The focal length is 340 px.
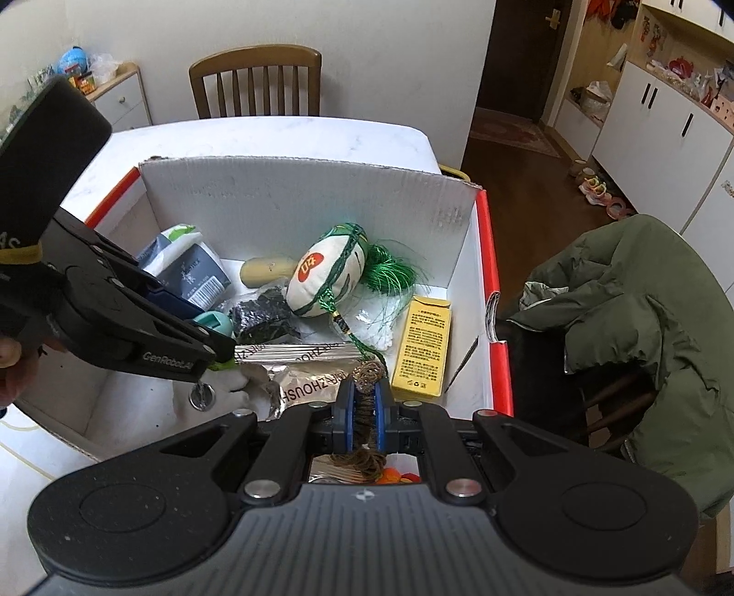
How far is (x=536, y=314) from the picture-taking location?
0.603 m

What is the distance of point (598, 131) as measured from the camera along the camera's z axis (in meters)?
1.704

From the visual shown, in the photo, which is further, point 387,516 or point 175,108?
point 175,108

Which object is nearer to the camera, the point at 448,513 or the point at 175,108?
the point at 448,513

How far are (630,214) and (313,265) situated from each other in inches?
85.95

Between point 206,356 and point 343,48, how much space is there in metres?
1.156

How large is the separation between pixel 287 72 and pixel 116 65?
2.302 feet

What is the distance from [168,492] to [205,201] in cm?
25.3

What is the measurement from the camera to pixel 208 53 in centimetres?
87.3

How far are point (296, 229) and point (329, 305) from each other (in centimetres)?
9.1

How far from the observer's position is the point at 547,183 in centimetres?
182.3

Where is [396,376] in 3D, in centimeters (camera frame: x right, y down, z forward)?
(2.0, 4.4, 21.0)

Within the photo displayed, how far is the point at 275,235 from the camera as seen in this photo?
27.3cm

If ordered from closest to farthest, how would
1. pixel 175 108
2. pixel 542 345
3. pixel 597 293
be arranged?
pixel 597 293 < pixel 542 345 < pixel 175 108

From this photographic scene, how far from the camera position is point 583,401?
0.555m

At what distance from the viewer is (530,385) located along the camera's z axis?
570mm

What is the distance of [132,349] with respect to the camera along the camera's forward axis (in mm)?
111

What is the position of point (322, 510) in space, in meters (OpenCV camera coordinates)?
(-0.007, 0.035, 0.051)

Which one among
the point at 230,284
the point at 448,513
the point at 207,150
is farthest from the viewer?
the point at 207,150

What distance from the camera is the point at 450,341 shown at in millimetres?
238

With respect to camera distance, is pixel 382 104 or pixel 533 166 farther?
pixel 533 166

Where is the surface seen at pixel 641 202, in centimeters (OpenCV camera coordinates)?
(157.5, -58.6, 140.9)

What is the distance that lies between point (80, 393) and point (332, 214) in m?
0.243
